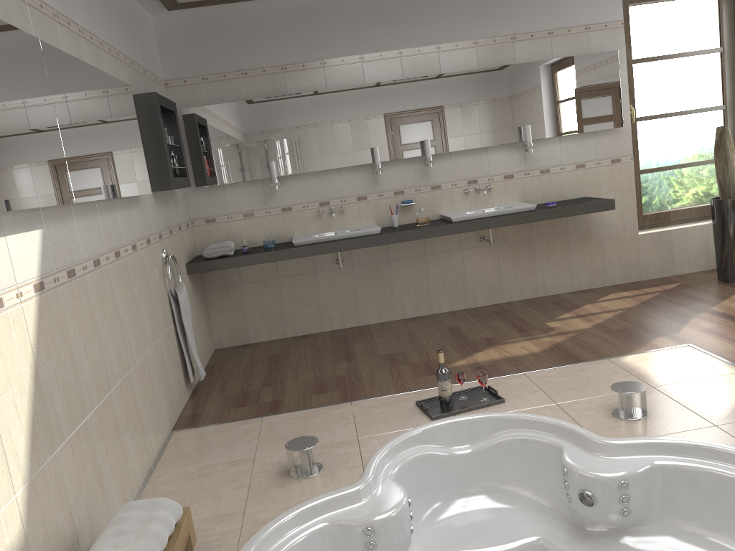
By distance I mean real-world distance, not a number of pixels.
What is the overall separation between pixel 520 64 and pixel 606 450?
10.9 feet

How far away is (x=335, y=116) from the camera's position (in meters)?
4.90

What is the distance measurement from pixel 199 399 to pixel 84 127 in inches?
76.9

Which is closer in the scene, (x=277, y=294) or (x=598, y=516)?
(x=598, y=516)

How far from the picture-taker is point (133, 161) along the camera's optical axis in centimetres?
331

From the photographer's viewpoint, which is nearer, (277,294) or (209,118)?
(209,118)

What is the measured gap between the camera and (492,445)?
305 centimetres

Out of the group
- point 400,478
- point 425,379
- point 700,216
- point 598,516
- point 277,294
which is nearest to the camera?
point 598,516

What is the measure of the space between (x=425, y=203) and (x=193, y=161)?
1.85m

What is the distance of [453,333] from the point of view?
15.3 feet

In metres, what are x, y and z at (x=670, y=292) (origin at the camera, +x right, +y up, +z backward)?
(2.34, -0.13, -4.92)

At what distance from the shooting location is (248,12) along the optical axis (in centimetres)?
481

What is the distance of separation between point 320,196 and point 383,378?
1.78 m

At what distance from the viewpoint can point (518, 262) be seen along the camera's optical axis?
5.30m

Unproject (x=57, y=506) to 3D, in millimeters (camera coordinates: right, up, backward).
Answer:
(-1007, -749, -2065)

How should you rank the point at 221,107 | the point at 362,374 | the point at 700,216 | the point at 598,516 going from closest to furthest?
the point at 598,516 → the point at 362,374 → the point at 221,107 → the point at 700,216

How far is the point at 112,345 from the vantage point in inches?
111

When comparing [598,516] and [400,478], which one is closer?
[598,516]

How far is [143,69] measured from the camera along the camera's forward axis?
4222 millimetres

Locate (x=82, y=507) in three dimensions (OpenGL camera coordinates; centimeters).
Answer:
(-101, -82, -226)

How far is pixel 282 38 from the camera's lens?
15.9ft

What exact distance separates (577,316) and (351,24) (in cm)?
279

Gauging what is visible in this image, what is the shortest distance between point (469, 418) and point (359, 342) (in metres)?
1.77
